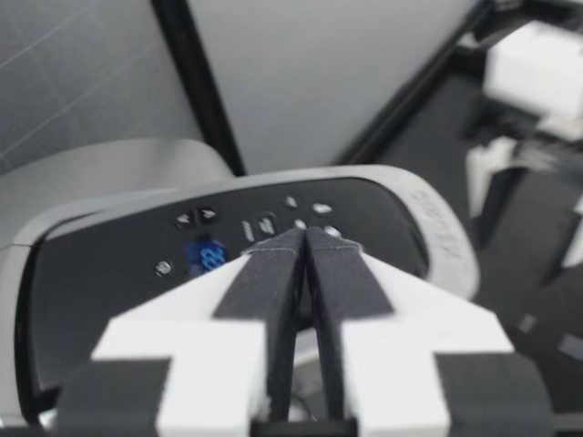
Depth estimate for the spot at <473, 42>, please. about 72.3 cm
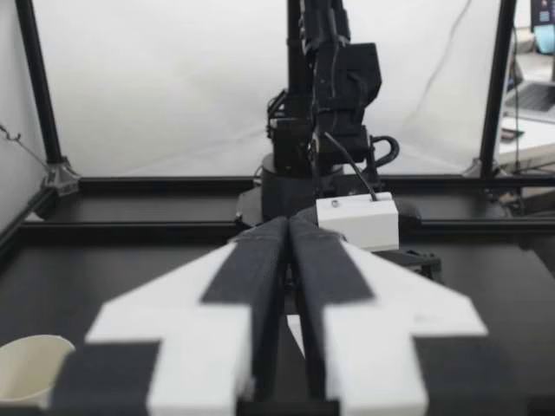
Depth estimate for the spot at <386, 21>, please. about 81.4 cm
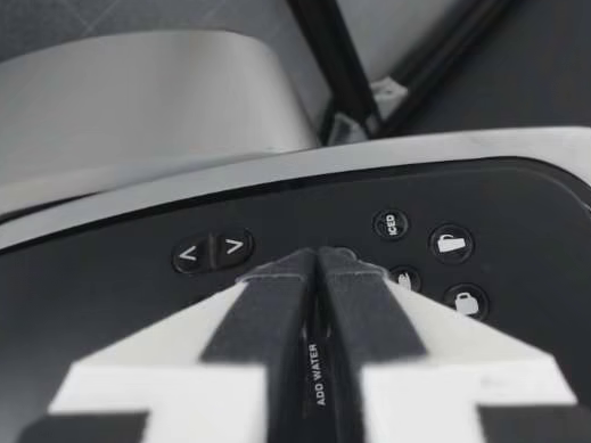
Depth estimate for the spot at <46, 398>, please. about 18.4 cm
